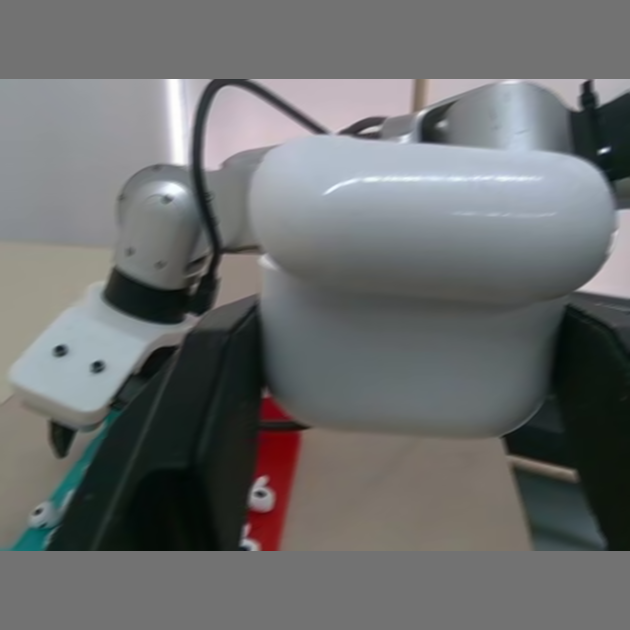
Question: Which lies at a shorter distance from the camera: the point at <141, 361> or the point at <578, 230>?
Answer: It's the point at <578, 230>.

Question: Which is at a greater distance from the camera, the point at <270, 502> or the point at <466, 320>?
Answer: I think the point at <270, 502>.

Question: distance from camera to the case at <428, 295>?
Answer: Estimated at 8.0cm.

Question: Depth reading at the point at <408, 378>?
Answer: 9.1cm or so.

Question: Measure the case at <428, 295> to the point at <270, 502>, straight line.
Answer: About 26.6cm.

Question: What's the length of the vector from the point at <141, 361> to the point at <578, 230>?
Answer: roughly 26.1cm

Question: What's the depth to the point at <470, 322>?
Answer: It's 8.6cm away.

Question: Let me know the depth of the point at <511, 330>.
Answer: Maybe 8.5cm.

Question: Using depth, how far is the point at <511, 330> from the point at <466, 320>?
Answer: About 0.7cm, straight-line.

